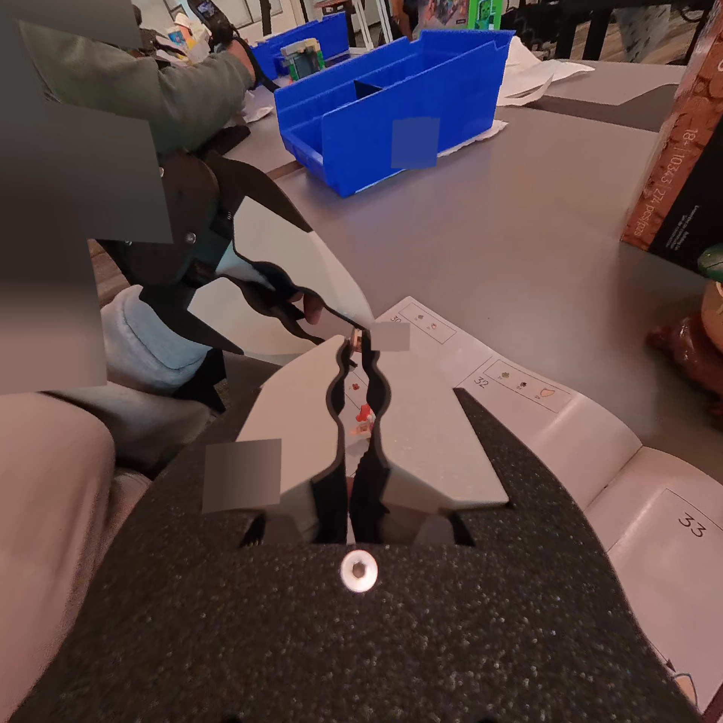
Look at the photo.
Range to the open instruction booklet at pixel column 520, row 395?
(A) 8.1 inches
(B) 4.5 inches
Answer: (A)
how far away is the point at column 698, row 179 from the camera in this shot
(A) 8.1 inches
(B) 24.6 inches
(C) 14.2 inches
(D) 42.9 inches
Answer: (A)
From where this photo was taken, how far away is the point at column 712, row 211?
(A) 8.2 inches
(B) 11.8 inches
(C) 5.6 inches
Answer: (A)
